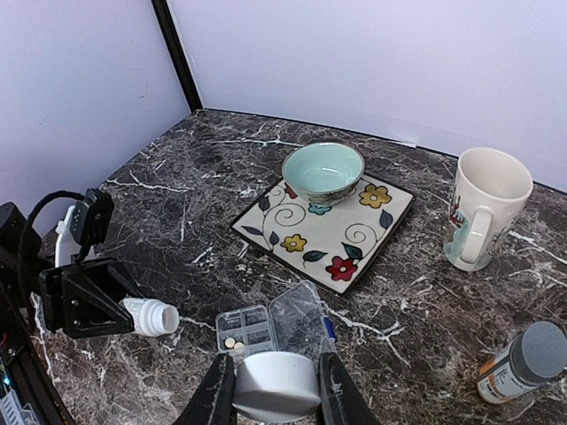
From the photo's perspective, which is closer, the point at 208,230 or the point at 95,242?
the point at 95,242

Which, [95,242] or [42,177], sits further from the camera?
[42,177]

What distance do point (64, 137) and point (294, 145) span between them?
0.558 metres

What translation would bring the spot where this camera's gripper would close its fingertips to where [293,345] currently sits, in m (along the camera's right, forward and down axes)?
(0.021, 0.232, 0.100)

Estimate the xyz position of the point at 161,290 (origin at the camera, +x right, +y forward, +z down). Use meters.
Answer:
(-0.167, 0.416, 0.114)

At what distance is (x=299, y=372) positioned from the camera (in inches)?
3.14

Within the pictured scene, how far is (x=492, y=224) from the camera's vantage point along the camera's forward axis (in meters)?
0.261

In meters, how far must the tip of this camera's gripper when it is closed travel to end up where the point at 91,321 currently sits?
0.239

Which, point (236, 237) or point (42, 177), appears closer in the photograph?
point (236, 237)

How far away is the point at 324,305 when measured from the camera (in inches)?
14.04

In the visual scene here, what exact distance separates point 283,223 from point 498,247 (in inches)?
11.81

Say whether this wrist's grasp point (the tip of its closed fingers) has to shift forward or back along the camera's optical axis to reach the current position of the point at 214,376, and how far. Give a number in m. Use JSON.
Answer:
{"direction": "back", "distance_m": 0.017}

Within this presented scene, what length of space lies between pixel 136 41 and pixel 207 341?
2.515ft

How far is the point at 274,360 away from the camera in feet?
0.268

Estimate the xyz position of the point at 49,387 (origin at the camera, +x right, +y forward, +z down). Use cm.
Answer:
(-33.9, 31.4, 26.1)

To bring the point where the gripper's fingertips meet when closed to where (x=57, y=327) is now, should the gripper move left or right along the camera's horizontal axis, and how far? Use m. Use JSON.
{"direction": "left", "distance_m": 0.217}

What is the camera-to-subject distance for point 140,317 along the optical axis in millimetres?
228

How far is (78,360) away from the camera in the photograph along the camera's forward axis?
34.5cm

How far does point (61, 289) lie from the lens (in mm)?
239

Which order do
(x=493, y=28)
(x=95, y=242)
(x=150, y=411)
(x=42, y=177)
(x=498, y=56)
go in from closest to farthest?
(x=95, y=242) < (x=150, y=411) < (x=493, y=28) < (x=498, y=56) < (x=42, y=177)

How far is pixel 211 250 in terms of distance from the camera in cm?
45.4

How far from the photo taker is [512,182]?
280 mm

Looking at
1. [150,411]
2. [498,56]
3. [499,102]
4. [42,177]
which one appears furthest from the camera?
[42,177]

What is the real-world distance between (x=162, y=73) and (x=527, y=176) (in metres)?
0.886

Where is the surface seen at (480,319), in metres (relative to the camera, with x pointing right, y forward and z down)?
(0.246, 0.291, 0.127)

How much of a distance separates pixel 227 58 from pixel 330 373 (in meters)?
0.781

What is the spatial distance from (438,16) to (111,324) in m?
0.605
